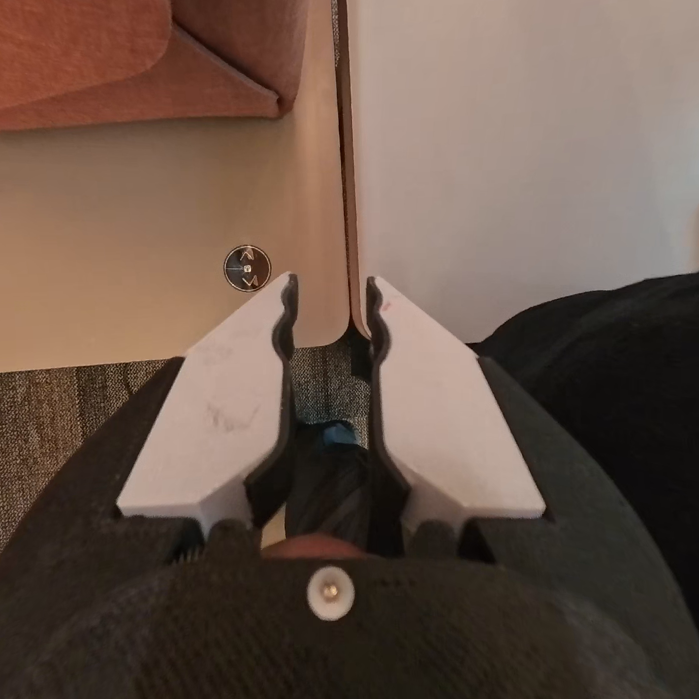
further back: the spot at <571, 474> or the spot at <214, 82>	spot at <214, 82>
viewer distance to the spot at <207, 227> (inches)	11.1
camera depth of the spot at <283, 361> (inches)	4.0
farther from viewpoint the spot at <62, 26> vs the spot at <673, 176>	spot at <673, 176>
distance camera to the spot at <206, 234> (inches)	11.1
line length the spot at <283, 361> to the spot at <206, 234> (inches)	8.7
real distance the spot at <571, 474> to the spot at <673, 176> (inches)	13.7
